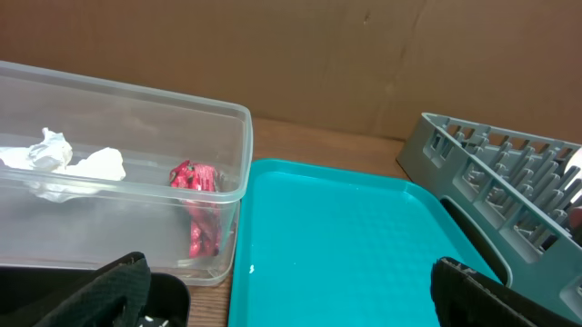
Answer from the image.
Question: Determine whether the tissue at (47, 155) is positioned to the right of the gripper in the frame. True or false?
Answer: false

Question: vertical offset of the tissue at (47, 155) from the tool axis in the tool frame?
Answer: 0.033 meters down

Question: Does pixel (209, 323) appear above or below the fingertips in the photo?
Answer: below

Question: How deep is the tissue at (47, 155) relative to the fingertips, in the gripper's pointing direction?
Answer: 0.161 meters

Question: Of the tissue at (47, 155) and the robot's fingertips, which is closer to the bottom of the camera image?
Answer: the robot's fingertips

